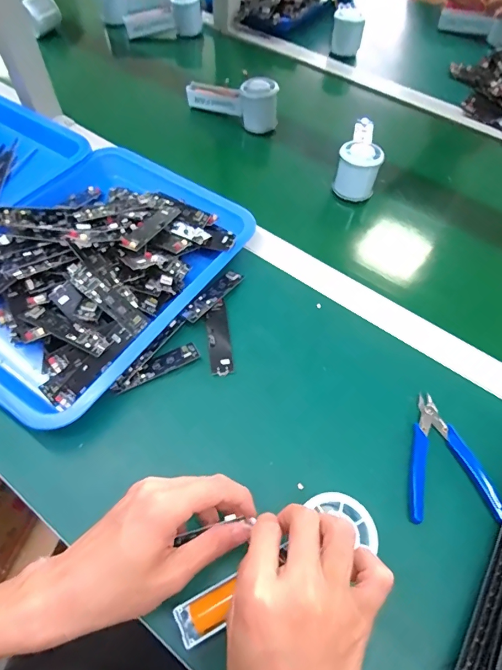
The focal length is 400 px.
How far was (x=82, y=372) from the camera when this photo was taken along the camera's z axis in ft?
1.285

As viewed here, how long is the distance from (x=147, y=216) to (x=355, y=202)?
0.946ft

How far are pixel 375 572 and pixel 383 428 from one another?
0.571ft

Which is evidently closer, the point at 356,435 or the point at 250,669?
the point at 250,669

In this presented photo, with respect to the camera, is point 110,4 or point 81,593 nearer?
point 81,593

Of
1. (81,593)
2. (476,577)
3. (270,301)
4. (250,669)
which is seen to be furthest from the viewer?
(270,301)

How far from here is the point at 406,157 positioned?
107.5 centimetres

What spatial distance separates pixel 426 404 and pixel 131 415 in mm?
291

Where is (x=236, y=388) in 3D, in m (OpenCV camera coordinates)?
(-0.015, 0.054, 0.412)

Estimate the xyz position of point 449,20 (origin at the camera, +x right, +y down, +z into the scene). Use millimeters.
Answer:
(401, -636, 818)

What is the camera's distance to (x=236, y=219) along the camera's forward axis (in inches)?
19.28

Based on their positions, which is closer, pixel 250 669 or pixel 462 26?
pixel 250 669

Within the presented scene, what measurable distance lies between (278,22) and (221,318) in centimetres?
67.0

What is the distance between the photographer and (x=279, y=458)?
1.318 feet

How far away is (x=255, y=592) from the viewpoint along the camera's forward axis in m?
0.217

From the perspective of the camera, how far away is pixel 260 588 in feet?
0.718

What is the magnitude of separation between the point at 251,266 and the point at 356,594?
0.344 m

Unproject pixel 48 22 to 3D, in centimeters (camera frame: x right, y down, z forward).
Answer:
(-38.6, -59.4, 76.9)

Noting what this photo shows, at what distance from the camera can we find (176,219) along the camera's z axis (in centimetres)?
48.3

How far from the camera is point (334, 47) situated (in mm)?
767

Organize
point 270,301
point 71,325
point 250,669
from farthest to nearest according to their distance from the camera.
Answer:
point 270,301 → point 71,325 → point 250,669

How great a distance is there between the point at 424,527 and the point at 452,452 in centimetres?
7.2

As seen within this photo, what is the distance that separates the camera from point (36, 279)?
401 millimetres
